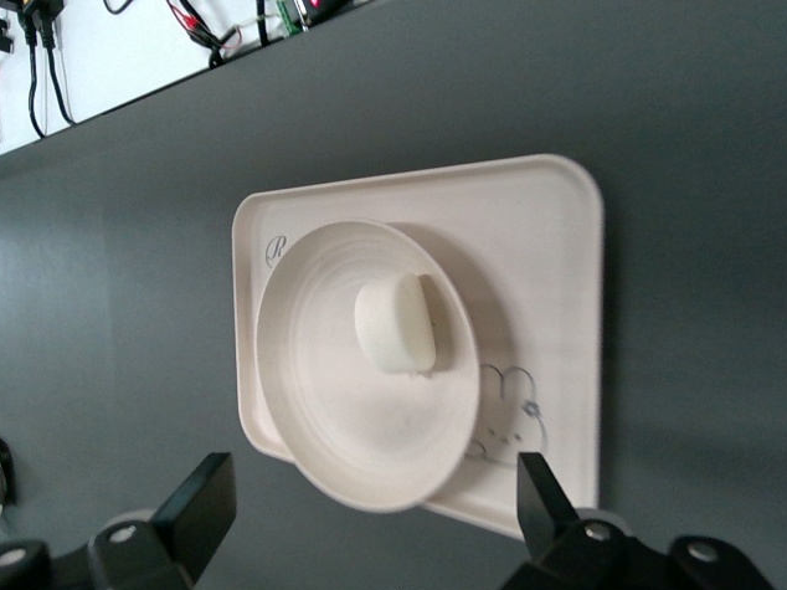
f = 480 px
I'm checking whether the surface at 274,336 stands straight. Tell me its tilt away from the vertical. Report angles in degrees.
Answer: 51 deg
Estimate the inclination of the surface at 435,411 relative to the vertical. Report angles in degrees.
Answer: 89 deg
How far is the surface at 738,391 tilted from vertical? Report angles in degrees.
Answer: 90 deg
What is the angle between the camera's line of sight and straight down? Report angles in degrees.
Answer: 36 deg
